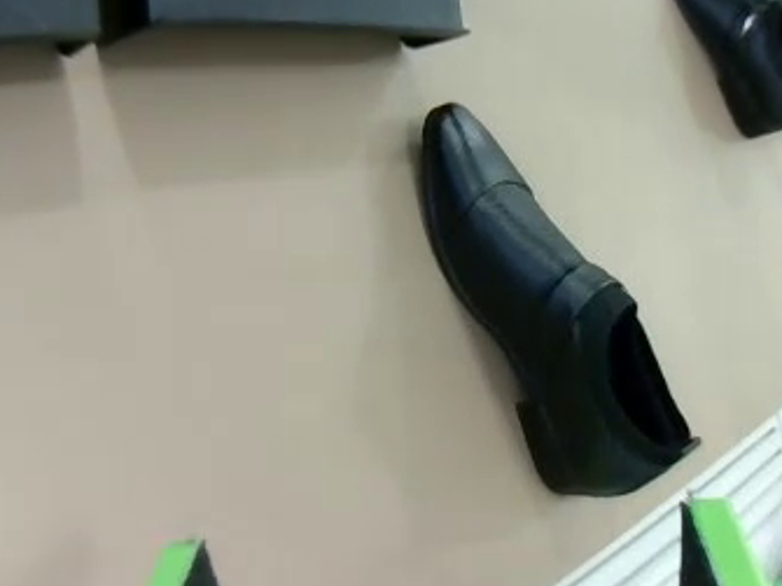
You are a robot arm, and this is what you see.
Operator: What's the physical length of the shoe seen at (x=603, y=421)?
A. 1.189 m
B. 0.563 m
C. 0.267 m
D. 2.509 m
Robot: C
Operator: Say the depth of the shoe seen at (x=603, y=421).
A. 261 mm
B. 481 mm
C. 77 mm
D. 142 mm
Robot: B
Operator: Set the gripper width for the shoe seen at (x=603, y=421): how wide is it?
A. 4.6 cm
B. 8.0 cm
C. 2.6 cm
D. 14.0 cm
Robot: B
